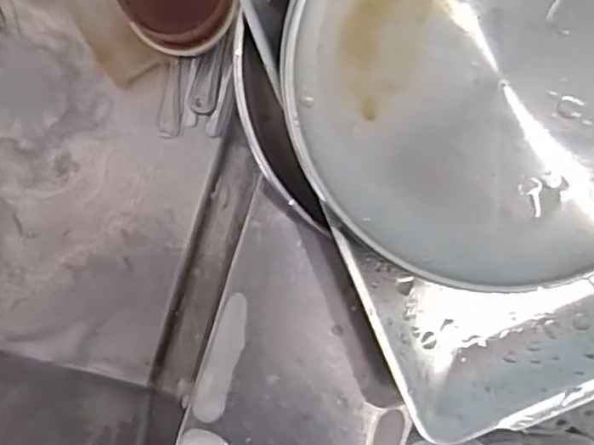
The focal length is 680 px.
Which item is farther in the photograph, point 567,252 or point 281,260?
point 281,260

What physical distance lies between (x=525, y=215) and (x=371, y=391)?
0.102 metres

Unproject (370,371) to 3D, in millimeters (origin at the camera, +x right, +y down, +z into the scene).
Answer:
(32, 67, 309)

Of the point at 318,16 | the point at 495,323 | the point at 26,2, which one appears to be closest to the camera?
the point at 318,16

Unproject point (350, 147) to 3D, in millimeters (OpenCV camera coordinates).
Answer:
(21, -30, 274)

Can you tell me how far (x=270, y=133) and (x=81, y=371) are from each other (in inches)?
14.68

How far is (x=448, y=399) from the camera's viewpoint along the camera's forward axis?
11.53 inches

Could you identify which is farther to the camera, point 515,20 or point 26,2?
point 26,2

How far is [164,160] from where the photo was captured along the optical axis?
0.565m

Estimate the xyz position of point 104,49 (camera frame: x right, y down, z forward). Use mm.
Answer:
(-151, -136, 527)

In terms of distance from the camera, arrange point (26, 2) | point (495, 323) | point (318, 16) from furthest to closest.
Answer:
point (26, 2)
point (495, 323)
point (318, 16)

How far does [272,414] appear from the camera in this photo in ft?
1.010

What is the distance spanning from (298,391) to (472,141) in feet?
0.433

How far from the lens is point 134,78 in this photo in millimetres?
538

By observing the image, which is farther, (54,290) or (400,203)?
(54,290)

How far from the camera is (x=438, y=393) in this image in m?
0.292

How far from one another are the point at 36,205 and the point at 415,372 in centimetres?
38.8

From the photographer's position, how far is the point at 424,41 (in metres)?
0.274

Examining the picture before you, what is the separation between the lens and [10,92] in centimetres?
54.8

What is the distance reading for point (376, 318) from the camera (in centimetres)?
28.1

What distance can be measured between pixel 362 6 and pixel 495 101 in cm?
6.6

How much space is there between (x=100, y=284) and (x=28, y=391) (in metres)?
0.104

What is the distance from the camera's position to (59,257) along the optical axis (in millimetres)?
566
